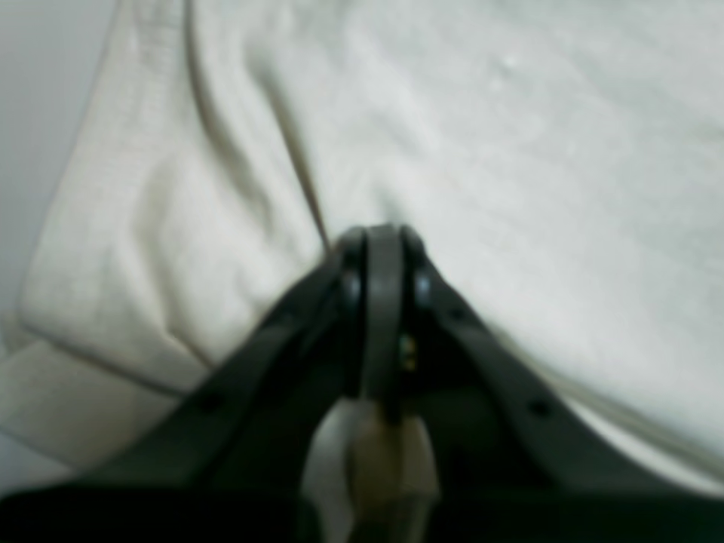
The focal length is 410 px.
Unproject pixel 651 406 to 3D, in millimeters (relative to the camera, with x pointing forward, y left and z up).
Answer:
(111, -81, -38)

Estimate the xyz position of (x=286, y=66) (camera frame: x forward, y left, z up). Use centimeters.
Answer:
(11.8, 2.2, 5.9)

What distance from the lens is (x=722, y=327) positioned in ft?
0.354

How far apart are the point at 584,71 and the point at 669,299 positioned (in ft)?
0.218

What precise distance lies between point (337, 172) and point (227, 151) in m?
0.034

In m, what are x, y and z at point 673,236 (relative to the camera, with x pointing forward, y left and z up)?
(0.110, -0.086, 0.010)

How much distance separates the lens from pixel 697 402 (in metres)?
0.108

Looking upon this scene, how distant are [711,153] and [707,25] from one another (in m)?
0.033

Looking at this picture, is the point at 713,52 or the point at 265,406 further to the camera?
the point at 713,52

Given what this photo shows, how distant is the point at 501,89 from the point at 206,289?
4.07 inches

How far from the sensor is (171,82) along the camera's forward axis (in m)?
0.123

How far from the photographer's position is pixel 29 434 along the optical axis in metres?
0.143

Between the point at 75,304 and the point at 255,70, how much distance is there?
94 mm

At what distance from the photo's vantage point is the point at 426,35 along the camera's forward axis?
0.113 meters

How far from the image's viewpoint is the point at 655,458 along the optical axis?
11.4 cm

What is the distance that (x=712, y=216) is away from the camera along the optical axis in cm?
10.7

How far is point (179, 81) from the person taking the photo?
0.123 meters

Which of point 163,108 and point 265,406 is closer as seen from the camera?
point 265,406

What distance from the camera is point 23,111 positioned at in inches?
5.12

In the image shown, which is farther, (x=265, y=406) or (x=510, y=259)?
(x=510, y=259)

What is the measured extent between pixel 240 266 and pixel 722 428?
0.470 feet
